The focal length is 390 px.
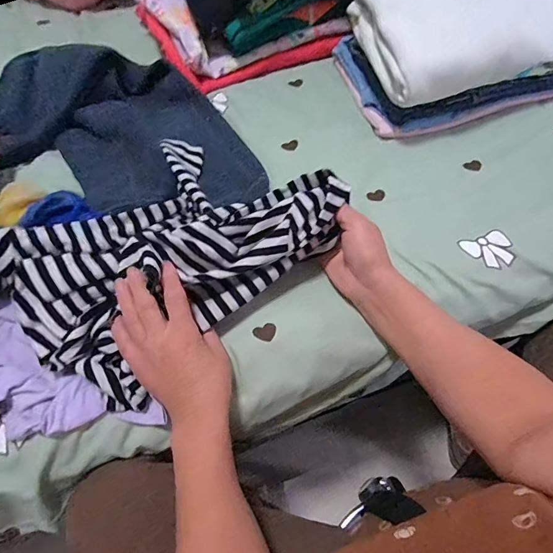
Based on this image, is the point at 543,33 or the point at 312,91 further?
the point at 312,91

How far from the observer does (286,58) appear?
676 mm

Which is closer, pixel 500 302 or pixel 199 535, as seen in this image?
pixel 199 535

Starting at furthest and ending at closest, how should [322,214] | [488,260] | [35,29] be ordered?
1. [35,29]
2. [488,260]
3. [322,214]

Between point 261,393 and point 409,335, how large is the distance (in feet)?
0.572

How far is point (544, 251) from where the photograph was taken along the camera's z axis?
473 millimetres

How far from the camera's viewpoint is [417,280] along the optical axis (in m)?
0.463

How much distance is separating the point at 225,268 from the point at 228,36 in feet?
1.410

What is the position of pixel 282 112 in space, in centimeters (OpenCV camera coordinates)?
(1.1, -26.3, 64.3)

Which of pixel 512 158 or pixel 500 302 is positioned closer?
pixel 500 302

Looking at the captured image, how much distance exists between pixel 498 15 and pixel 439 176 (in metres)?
0.228

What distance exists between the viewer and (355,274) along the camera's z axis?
0.426m

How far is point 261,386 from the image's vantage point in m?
0.434

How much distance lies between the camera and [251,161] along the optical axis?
0.580 meters

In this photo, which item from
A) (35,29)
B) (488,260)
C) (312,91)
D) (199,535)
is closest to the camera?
(199,535)

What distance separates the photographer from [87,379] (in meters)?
0.407

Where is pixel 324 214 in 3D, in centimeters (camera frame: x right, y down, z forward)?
(5.2, -6.6, 42.6)

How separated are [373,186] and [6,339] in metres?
0.506

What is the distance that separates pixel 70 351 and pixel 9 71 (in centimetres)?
50.1

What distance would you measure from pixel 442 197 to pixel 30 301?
1.705 feet

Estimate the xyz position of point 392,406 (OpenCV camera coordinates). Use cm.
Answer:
(26.7, 29.9, 87.2)

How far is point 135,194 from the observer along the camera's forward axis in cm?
52.7

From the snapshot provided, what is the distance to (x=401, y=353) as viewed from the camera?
408mm
